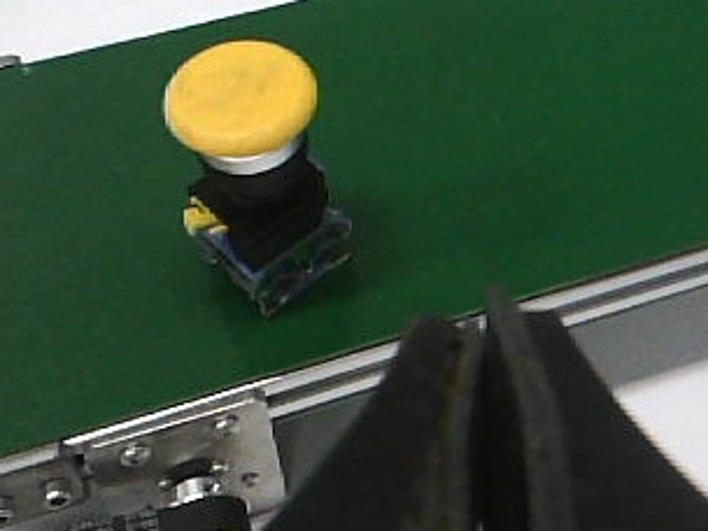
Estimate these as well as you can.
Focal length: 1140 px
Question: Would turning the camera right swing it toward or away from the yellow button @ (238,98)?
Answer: away from

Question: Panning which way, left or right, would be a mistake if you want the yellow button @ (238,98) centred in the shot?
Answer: right

